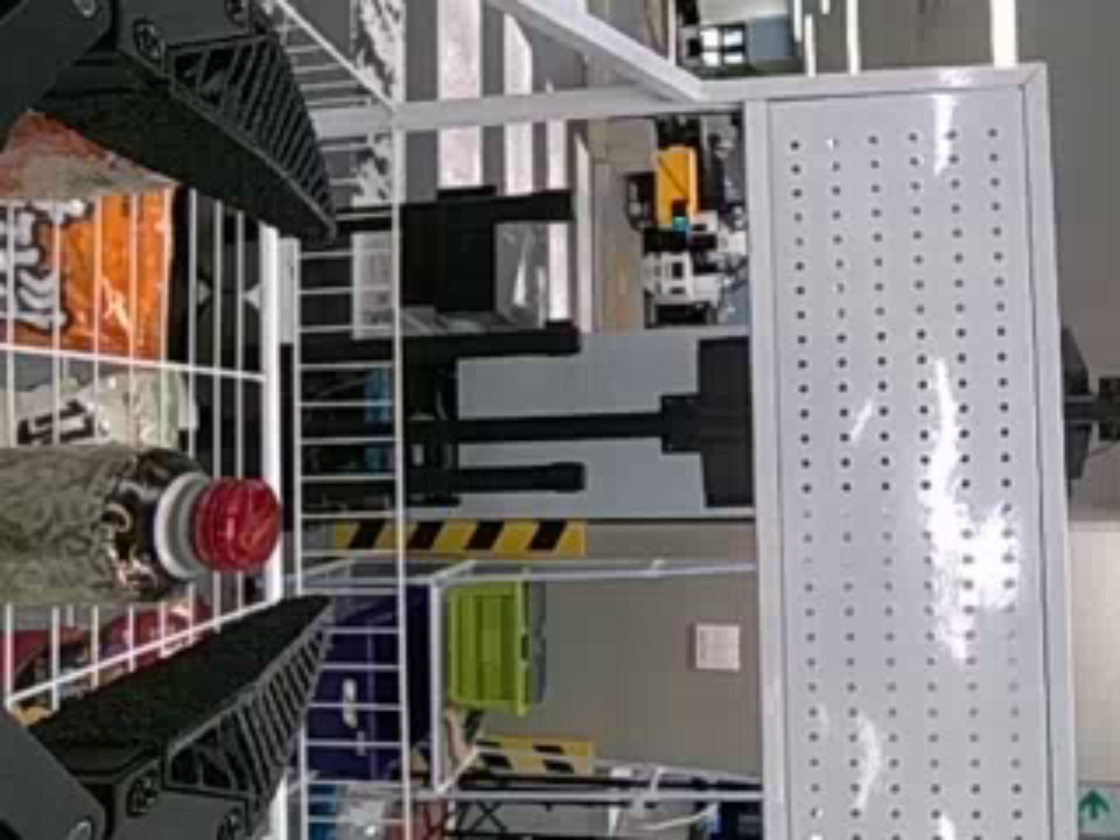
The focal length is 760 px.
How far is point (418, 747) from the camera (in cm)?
189.3
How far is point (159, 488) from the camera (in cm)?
29.7
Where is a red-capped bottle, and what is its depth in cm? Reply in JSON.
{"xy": [120, 523], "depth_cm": 28.6}
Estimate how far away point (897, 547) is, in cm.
48.2
